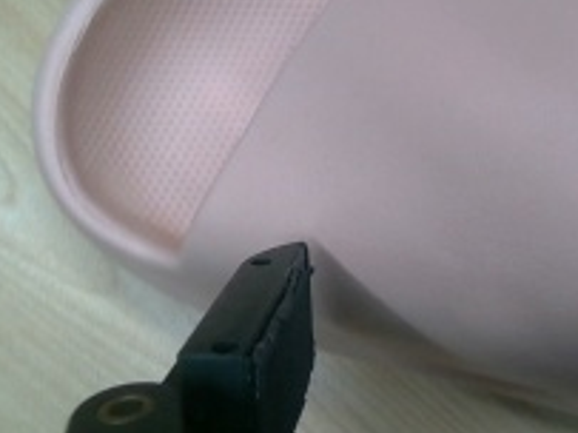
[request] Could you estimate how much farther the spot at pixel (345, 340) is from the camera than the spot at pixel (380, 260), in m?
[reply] 0.026 metres
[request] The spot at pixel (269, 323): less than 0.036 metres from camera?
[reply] no
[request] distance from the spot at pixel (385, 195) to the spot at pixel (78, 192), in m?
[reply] 0.077 metres
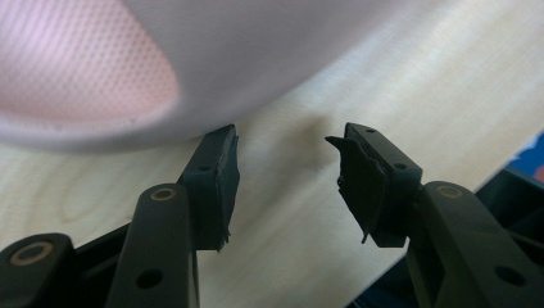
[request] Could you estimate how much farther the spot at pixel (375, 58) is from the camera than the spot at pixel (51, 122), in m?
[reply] 0.021 metres
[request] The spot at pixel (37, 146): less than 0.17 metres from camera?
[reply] yes
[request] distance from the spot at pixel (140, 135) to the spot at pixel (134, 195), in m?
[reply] 0.031 metres
